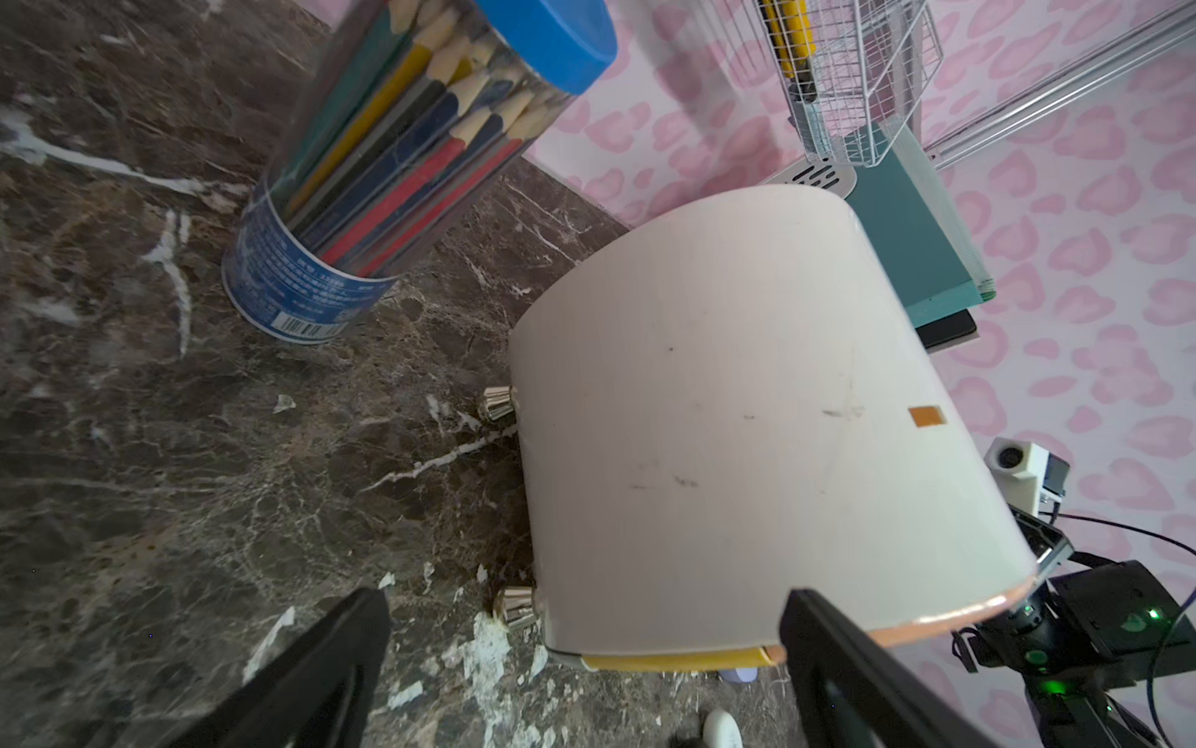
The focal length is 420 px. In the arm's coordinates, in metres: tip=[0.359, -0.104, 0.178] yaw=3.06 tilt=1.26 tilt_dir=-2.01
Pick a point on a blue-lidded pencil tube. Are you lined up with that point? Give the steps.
Blue-lidded pencil tube: at (442, 81)
Where the gripper would land if lowered vertically: (307, 655)
Error right in the image: about -0.068 m (measured in the arm's xy plane; from this camera angle, the point appears right of the landing spot)
Error up in the image: about 0.130 m
Image right, in the arm's axes = (cos(yaw), sin(yaw)) = (cos(3.06), sin(3.06)) = (-0.997, 0.082)
Image up, in the arm's axes = (-sin(yaw), cos(yaw)) = (-0.082, -0.997)
Move = error right * image right + error up * image up = -0.068 * (-0.997, 0.082) + 0.130 * (-0.082, -0.997) = (0.057, -0.135) m
Target = tip + move = (0.359, -0.104) + (0.057, -0.135) = (0.416, -0.239) m
Length of the move = sqrt(0.057^2 + (-0.135)^2) = 0.147 m
Lined up (within 0.02 m)? 0.147 >= 0.02, so no
